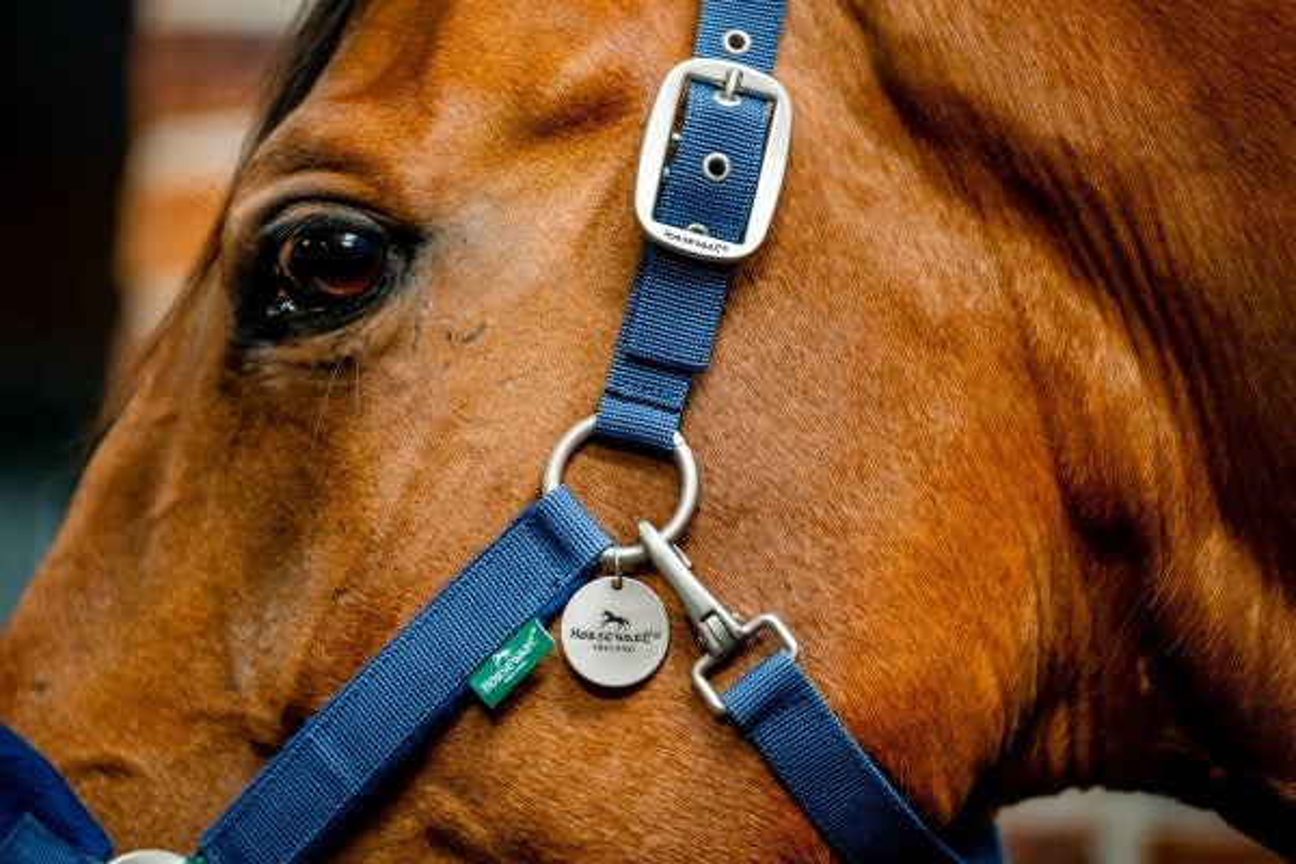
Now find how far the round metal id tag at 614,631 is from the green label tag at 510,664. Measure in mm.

32 millimetres

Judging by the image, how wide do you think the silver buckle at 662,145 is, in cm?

4.1 centimetres

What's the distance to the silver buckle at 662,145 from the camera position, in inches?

30.9 inches

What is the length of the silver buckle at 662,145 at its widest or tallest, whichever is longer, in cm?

5.8 centimetres

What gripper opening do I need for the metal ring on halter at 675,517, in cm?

4.4 centimetres

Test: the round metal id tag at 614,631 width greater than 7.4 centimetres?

No

